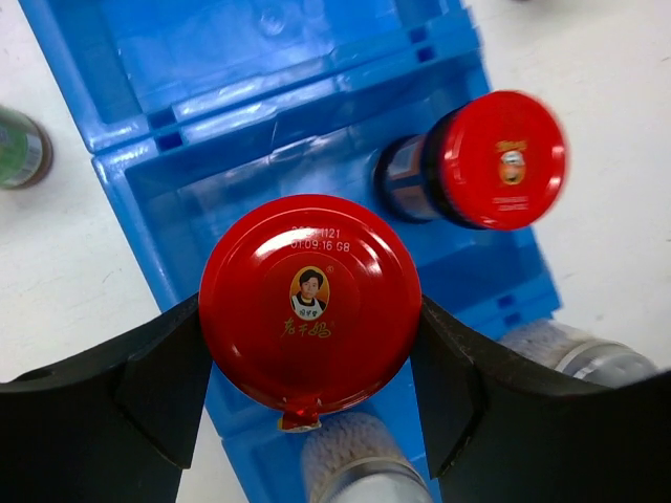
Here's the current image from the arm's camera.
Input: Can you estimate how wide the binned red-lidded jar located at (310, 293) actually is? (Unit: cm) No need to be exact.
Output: approximately 7cm
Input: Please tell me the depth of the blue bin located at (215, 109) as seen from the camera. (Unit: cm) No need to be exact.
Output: approximately 20cm
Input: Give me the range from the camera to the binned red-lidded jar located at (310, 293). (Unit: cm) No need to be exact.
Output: approximately 12cm
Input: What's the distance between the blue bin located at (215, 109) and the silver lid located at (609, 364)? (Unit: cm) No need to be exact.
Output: approximately 22cm
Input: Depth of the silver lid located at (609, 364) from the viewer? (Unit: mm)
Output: approximately 194mm
